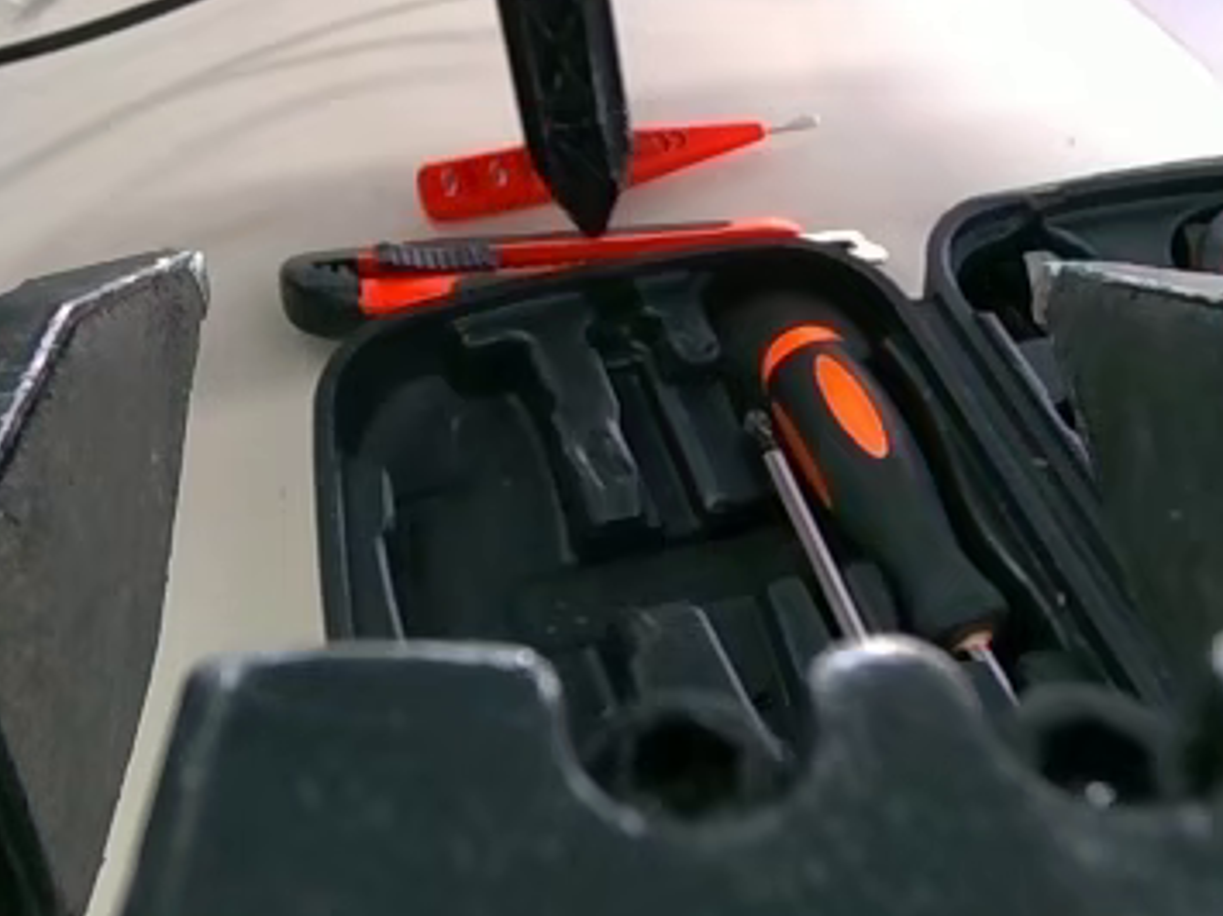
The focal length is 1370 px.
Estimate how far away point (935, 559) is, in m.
0.254
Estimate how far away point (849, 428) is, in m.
0.275
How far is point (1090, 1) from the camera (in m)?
0.424
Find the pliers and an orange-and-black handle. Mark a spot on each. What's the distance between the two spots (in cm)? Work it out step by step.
Pliers: at (332, 290), depth ≈ 32.0 cm
Orange-and-black handle: at (852, 452), depth ≈ 27.2 cm
Gap in the image plane ≈ 11.5 cm
Depth gap = 32.0 - 27.2 = 4.8 cm
Total distance = sqrt(gap in the image plane^2 + depth gap^2) = sqrt(11.5^2 + 4.8^2) = 12.5 cm
